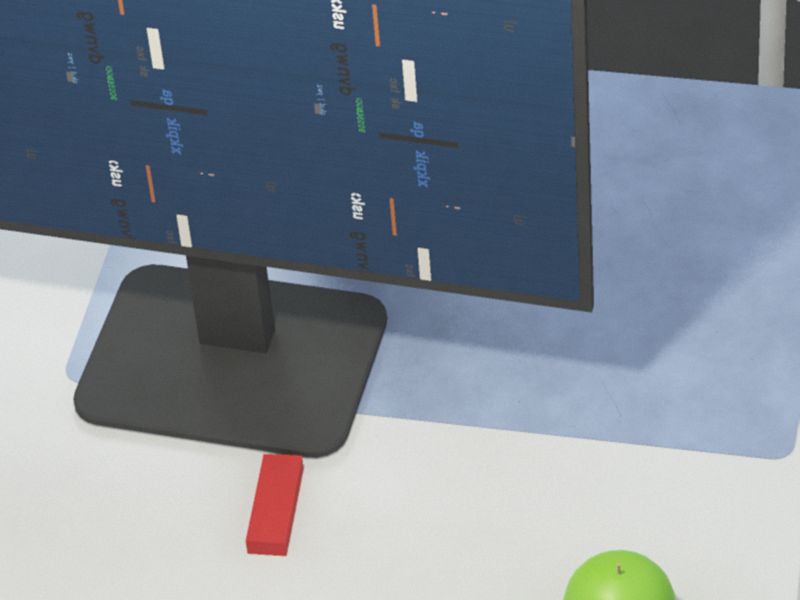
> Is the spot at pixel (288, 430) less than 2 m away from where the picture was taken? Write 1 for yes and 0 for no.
0
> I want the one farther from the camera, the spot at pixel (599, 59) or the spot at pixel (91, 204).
spot at pixel (599, 59)
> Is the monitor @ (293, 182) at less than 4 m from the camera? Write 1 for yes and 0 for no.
1
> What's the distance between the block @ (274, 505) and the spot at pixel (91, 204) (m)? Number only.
0.27
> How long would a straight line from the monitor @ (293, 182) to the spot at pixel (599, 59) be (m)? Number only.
1.79
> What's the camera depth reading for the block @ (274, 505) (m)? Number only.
2.35
